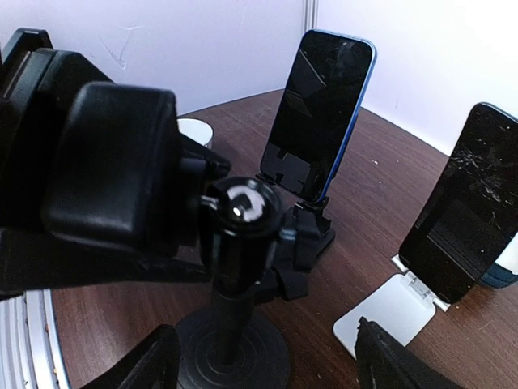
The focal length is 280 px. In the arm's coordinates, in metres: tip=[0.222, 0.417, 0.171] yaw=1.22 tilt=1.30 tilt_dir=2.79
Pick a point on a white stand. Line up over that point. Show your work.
White stand: at (401, 305)
Going straight down, the gripper lands: below the image
Gap right in the image ≈ 0.143 m
Gap up in the image ≈ 0.079 m
Image right, in the arm's axes = (cos(yaw), sin(yaw)) = (cos(1.22), sin(1.22)) = (0.344, 0.939)
Image up, in the arm's axes = (-sin(yaw), cos(yaw)) = (-0.939, 0.344)
Move = gap right × image right + gap up × image up = 0.143 × (0.344, 0.939) + 0.079 × (-0.939, 0.344) = (-0.025, 0.161) m
Goal = tip + move = (0.222, 0.417) + (-0.025, 0.161) = (0.197, 0.578) m
Distance to move = √((-0.025)² + 0.161²) = 0.163 m
Lined up already (within 0.02 m)? 0.163 ≥ 0.02, so no
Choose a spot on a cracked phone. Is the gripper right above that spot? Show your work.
Cracked phone: at (332, 69)
Going straight down, the gripper lands: below the image
Gap right in the image ≈ 0.055 m
Gap up in the image ≈ 0.184 m
Image right, in the arm's axes = (cos(yaw), sin(yaw)) = (cos(1.22), sin(1.22)) = (0.344, 0.939)
Image up, in the arm's axes = (-sin(yaw), cos(yaw)) = (-0.939, 0.344)
Move = gap right × image right + gap up × image up = 0.055 × (0.344, 0.939) + 0.184 × (-0.939, 0.344) = (-0.154, 0.115) m
Goal = tip + move = (0.222, 0.417) + (-0.154, 0.115) = (0.068, 0.532) m
Distance to move = √((-0.154)² + 0.115²) = 0.192 m
Lined up (within 0.02 m)? 0.192 ≥ 0.02, so no
